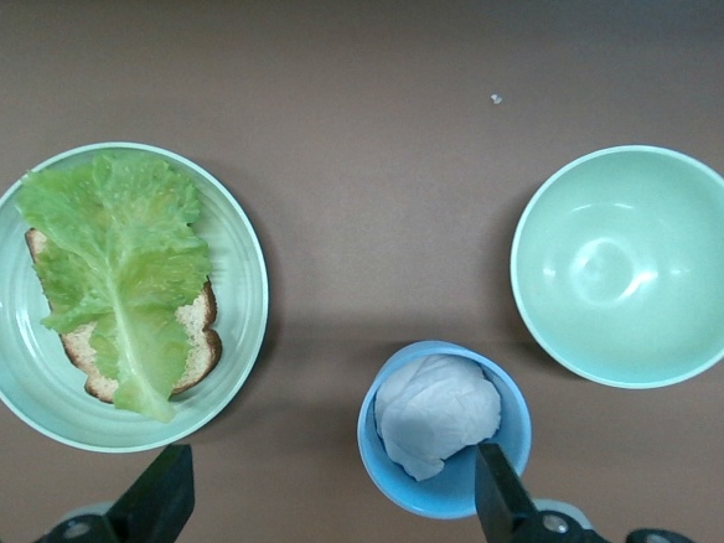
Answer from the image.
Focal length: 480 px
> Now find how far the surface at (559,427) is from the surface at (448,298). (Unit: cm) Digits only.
11.3
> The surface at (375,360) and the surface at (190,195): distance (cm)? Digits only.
16.0
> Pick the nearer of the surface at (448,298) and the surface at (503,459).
surface at (503,459)
